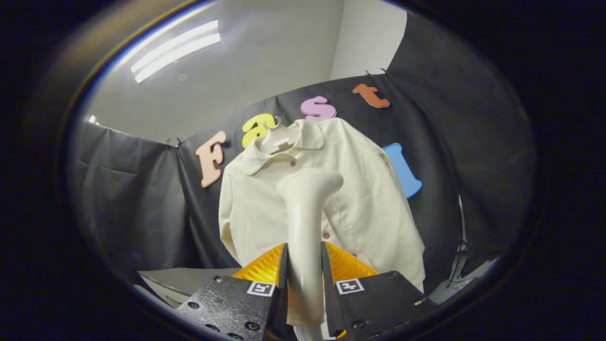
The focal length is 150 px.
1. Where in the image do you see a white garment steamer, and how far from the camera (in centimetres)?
(305,222), 14 cm
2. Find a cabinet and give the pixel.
not in view
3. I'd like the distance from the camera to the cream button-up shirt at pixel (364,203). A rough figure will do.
31 cm
